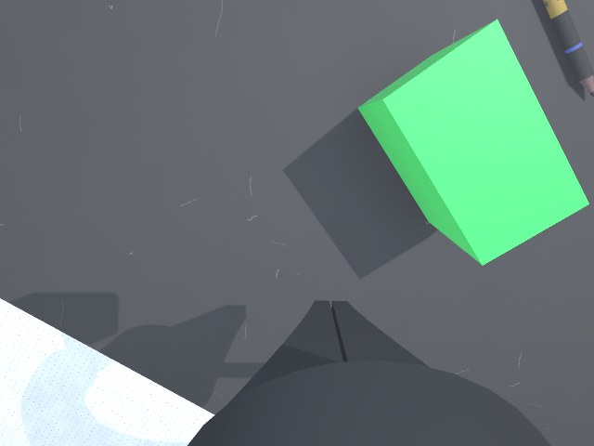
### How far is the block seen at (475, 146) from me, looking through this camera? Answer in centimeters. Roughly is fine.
14 cm from the camera.

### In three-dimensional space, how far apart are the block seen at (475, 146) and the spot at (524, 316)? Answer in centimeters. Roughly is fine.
About 16 cm apart.

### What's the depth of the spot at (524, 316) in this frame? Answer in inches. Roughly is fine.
Around 9 in.

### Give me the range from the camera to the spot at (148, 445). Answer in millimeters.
Approximately 1139 mm.

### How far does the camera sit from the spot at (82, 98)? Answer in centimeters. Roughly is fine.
Depth: 20 cm.

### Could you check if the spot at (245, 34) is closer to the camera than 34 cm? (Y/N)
Y

